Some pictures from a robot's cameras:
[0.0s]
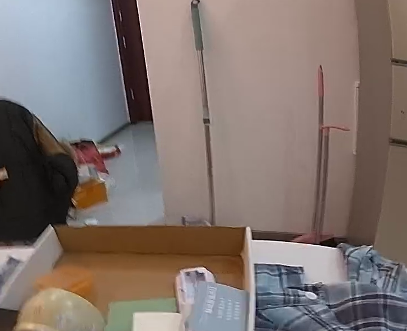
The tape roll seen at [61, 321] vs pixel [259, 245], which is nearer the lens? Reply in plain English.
Looks like the tape roll seen at [61, 321].
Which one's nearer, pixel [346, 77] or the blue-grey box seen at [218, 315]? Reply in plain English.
The closer one is the blue-grey box seen at [218, 315].
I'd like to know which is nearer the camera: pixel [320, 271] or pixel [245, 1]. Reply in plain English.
Pixel [320, 271] is in front.
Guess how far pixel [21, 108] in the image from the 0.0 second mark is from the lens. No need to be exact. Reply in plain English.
Around 1.3 meters.
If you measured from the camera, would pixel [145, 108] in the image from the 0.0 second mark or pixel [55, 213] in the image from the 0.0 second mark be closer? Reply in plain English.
Pixel [55, 213] in the image from the 0.0 second mark, it seems.
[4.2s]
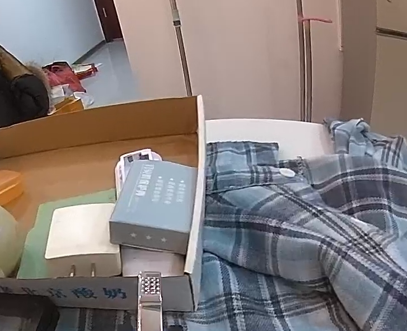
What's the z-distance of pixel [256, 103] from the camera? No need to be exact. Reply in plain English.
It's 1.6 meters away.
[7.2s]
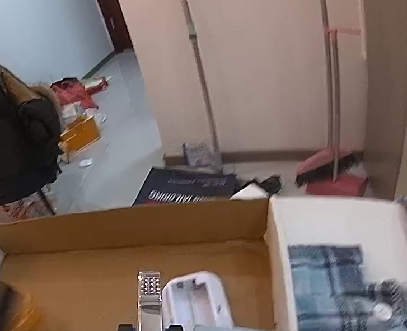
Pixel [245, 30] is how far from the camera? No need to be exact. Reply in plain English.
It's roughly 1.3 meters from the lens.
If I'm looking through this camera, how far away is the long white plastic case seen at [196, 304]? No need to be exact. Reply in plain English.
0.2 meters or so.
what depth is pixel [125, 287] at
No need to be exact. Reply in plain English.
Roughly 0.2 meters from the viewpoint.
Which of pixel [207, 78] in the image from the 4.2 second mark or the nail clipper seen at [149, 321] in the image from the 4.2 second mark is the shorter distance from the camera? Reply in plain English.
The nail clipper seen at [149, 321] in the image from the 4.2 second mark is the nearer one.
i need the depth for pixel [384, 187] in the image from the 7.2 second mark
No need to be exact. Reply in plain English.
1.2 meters.
